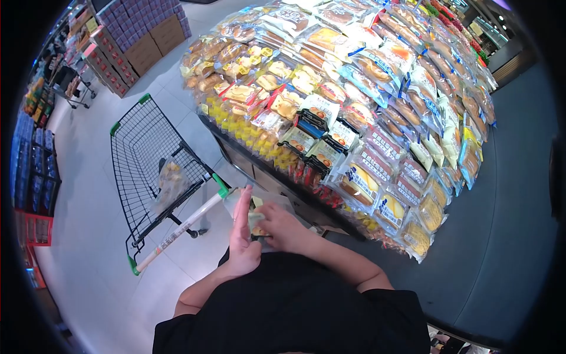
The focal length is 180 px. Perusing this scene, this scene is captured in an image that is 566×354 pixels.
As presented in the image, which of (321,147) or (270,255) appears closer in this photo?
(321,147)

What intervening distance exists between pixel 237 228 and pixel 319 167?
297mm

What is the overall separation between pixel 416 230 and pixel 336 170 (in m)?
0.33

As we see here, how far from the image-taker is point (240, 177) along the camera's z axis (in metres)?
1.43

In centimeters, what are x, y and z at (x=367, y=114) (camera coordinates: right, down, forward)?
(21.4, -16.5, 43.5)

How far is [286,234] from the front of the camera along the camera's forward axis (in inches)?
14.10

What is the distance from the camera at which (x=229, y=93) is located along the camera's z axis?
428 mm

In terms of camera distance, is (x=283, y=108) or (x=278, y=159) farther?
(x=278, y=159)

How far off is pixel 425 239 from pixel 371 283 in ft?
0.87

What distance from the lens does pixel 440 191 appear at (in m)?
0.44

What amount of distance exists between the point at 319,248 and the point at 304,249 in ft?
0.10

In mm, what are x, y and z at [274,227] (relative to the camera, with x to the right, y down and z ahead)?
(-30, 107, 364)

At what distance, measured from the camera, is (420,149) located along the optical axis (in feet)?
1.50

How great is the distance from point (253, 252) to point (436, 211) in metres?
0.54

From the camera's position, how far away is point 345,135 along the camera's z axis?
489mm

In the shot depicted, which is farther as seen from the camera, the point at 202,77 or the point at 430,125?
the point at 202,77

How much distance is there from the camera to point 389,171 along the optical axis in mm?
436

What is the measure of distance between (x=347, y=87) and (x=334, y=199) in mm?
355

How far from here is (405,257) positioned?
0.51 m

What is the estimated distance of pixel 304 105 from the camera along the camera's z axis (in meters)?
0.46

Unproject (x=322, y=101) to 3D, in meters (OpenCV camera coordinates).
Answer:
(0.094, -0.203, 0.461)
